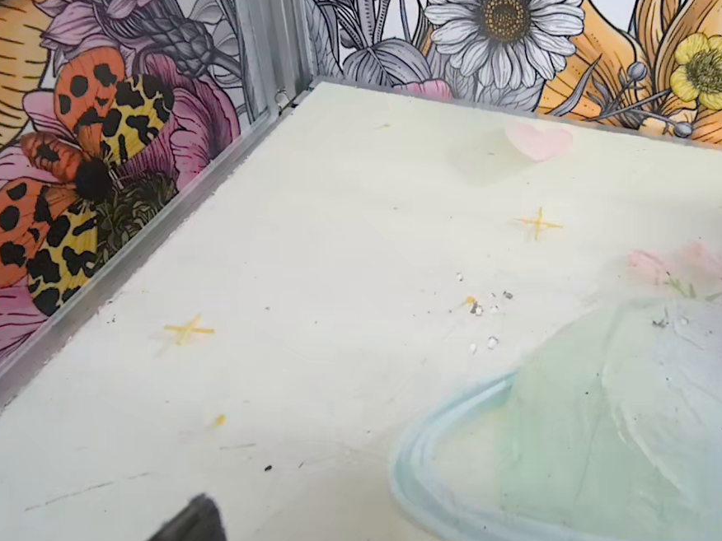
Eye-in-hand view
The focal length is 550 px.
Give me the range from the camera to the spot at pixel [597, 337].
0.269 metres.
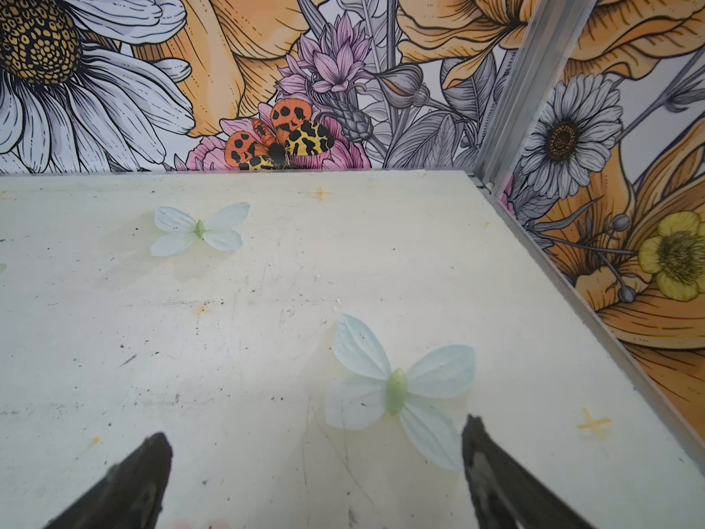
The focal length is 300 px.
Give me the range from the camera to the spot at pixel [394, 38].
0.355 metres.
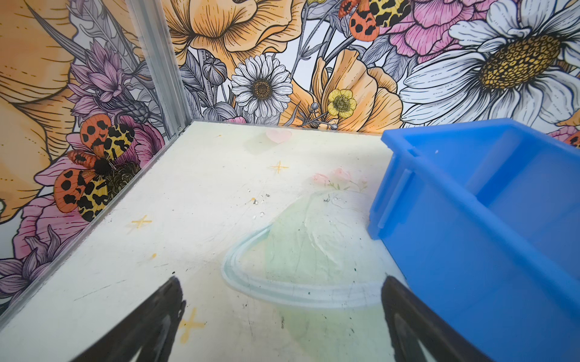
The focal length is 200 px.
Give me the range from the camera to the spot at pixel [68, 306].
0.185 metres.
